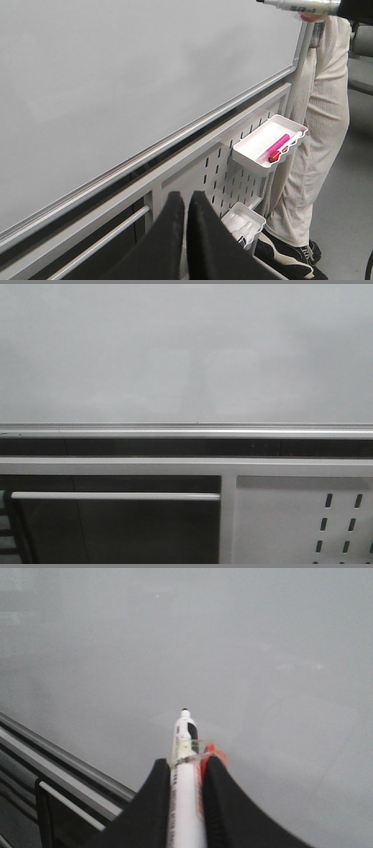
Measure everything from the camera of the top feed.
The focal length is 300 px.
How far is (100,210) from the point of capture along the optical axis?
0.360 m

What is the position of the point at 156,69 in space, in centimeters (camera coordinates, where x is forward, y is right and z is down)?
(33.6, -3.4, -8.0)

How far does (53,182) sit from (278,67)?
0.502m

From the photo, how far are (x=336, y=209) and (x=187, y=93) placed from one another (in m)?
1.400

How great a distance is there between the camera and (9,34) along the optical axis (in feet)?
0.690

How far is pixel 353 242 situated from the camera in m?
1.362

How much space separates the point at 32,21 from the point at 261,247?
1.210 meters

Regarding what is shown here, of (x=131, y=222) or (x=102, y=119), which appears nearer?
(x=102, y=119)

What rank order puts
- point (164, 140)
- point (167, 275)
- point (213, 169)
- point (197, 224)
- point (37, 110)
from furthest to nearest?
1. point (213, 169)
2. point (164, 140)
3. point (37, 110)
4. point (197, 224)
5. point (167, 275)

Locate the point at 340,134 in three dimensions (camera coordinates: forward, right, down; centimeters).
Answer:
(101.9, 52.2, -1.9)

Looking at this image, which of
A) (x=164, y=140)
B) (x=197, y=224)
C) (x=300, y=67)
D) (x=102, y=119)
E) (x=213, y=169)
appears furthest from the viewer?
(x=300, y=67)

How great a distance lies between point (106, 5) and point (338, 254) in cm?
141.1

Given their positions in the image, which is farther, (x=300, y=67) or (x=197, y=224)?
(x=300, y=67)

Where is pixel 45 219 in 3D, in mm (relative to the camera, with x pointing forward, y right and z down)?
(295, -137, 77)

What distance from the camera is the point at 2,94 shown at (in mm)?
223

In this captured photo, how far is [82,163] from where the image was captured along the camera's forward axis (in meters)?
0.308

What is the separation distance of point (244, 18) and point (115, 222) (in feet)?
1.129

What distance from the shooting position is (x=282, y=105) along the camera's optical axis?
29.74 inches

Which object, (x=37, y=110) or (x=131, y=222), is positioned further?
(x=131, y=222)

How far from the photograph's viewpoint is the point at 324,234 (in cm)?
138.6

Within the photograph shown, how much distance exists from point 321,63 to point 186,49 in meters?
0.603

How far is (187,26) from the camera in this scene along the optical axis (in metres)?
0.347

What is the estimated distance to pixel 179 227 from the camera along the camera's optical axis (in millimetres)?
87
